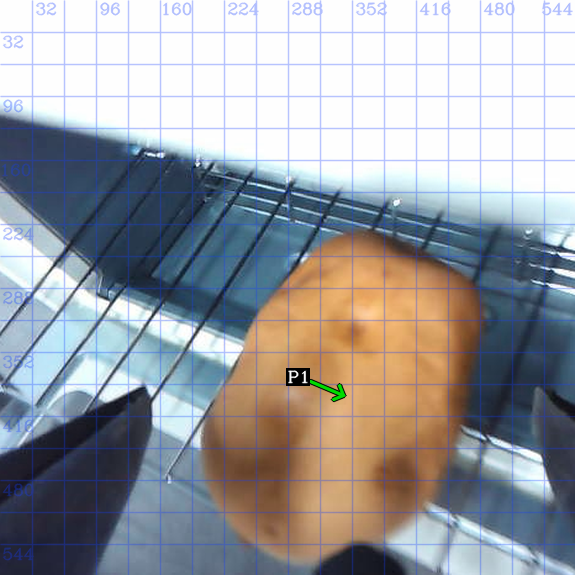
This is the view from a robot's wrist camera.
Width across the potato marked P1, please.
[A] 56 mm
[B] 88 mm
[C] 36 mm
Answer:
[A] 56 mm
